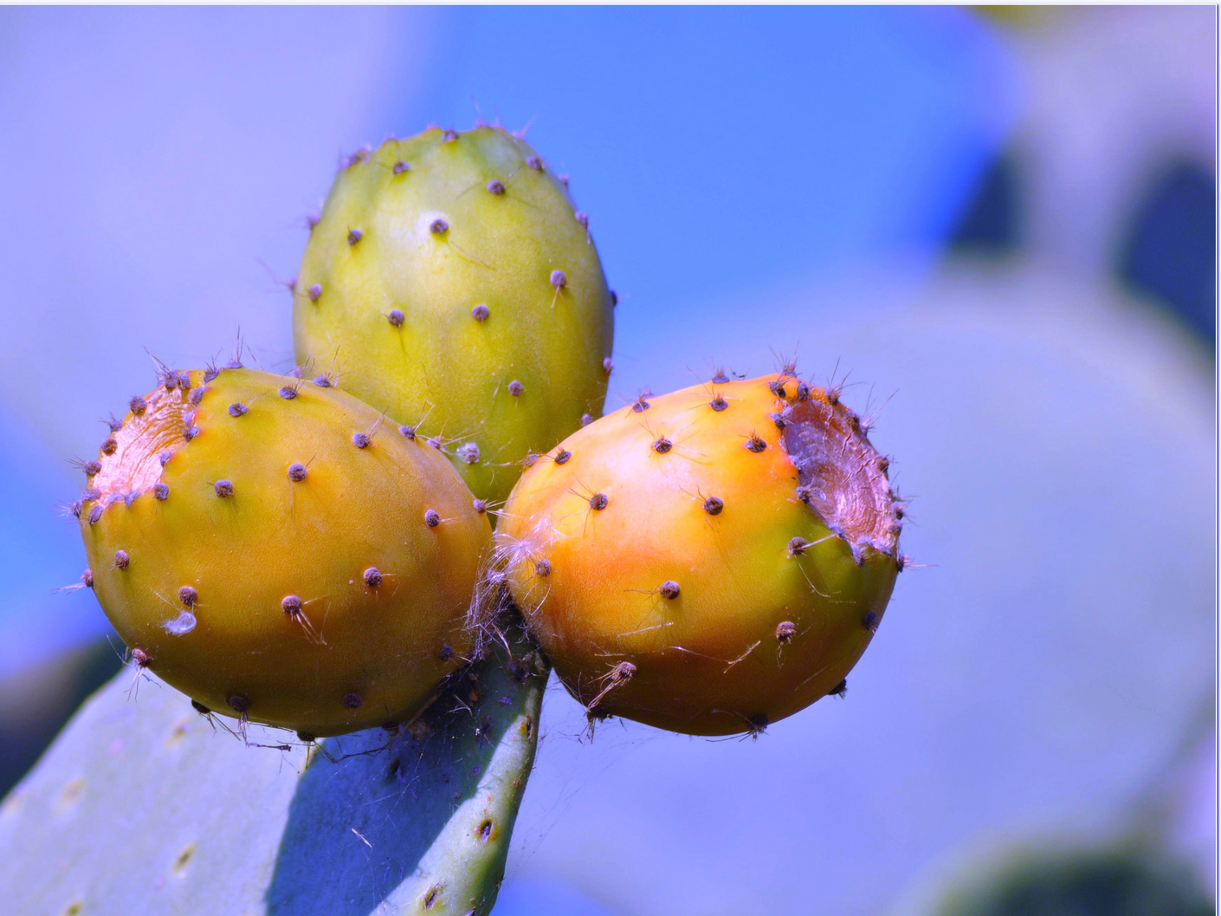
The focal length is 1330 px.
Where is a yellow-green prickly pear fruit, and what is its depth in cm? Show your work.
Location: (282, 551)
Opposite edges: (102, 451), (468, 650)
Size in pixels = √((468 − 102)² + (650 − 451)²) = 417 px
Actual size ≈ 6.3 cm
Distance from the camera = focal length × actual size ÷ size in pixels = 1330 × 6.3 ÷ 417 = 20.1 cm
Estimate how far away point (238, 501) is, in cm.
19.3
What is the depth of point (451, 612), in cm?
21.7
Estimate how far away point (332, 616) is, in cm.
19.8
